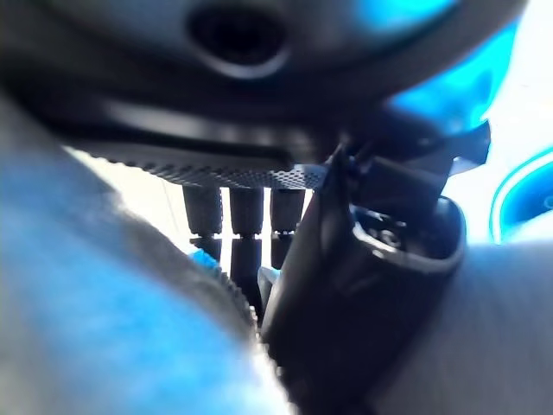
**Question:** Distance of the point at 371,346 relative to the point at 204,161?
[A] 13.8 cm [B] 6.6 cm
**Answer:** [B]

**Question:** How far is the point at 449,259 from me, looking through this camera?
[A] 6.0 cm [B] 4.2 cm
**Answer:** [A]

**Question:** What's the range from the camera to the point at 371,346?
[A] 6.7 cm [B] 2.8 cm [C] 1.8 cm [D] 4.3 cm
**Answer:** [A]

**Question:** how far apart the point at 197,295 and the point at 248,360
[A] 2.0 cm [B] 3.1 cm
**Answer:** [A]

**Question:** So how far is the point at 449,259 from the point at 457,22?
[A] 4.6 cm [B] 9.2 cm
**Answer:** [A]

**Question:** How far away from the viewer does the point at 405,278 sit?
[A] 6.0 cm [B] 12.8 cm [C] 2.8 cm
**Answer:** [A]

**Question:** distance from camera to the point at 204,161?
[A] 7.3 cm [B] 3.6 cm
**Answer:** [A]

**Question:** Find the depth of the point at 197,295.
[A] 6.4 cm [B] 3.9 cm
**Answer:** [A]

